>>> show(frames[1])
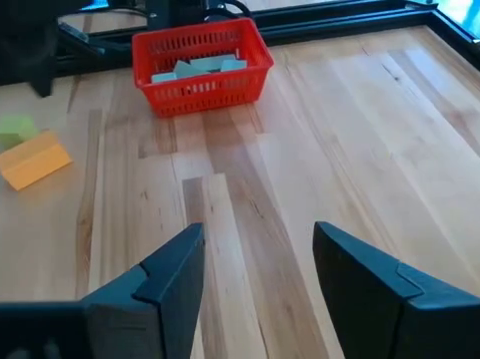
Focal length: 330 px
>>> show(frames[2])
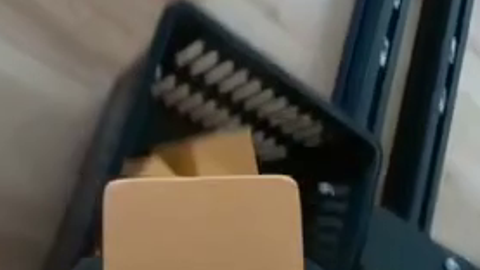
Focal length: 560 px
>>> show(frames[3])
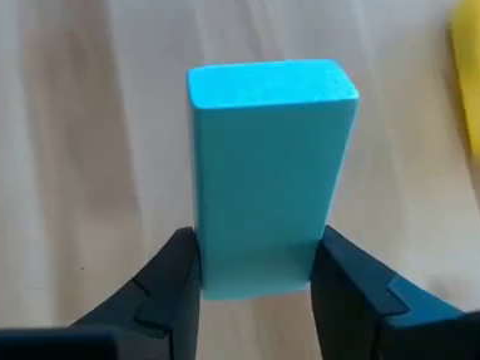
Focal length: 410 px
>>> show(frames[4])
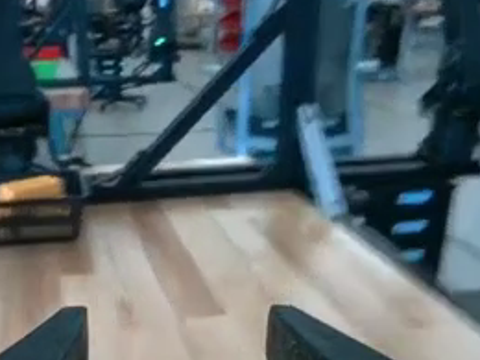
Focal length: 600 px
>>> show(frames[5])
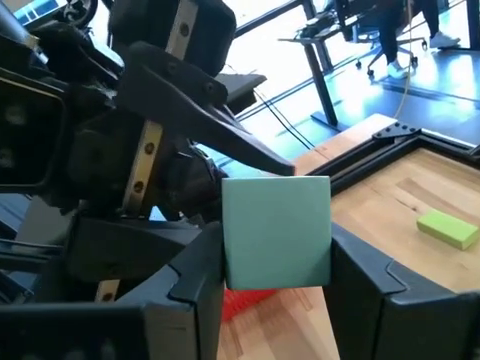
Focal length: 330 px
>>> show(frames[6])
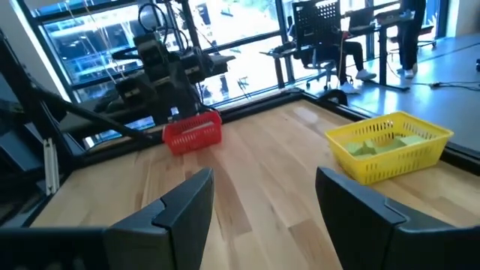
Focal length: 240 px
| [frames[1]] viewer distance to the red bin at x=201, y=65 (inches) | 17.1 |
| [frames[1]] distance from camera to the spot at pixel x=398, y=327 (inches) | 2.4 |
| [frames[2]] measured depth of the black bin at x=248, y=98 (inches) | 8.7 |
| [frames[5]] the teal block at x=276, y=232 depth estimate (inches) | 3.5 |
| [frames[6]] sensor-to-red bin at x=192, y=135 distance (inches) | 24.2 |
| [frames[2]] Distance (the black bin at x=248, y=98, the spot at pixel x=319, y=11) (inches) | 4.4 |
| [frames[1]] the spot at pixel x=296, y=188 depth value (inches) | 12.8 |
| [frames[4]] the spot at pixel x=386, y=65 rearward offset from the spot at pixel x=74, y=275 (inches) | 159.5 |
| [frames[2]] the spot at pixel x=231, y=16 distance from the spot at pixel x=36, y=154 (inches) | 4.7 |
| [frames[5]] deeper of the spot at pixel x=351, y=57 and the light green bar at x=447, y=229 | spot at pixel x=351, y=57 |
